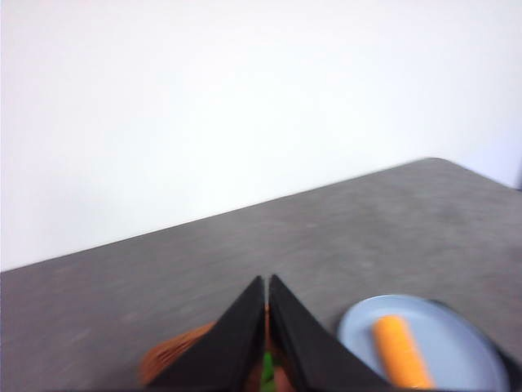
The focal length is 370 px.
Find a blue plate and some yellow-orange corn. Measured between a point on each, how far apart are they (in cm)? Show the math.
Blue plate: pixel (473, 359), depth ≈ 50.6 cm
Yellow-orange corn: pixel (401, 351), depth ≈ 47.9 cm
Difference across the image ≈ 11.0 cm
Depth difference = 50.6 - 47.9 = 2.7 cm
Distance = √(difference across the image² + depth difference²) = √(11.0² + 2.7²) = 11.3 cm
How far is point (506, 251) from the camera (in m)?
0.745
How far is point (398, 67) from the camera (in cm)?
87.8
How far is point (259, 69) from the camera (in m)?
0.702
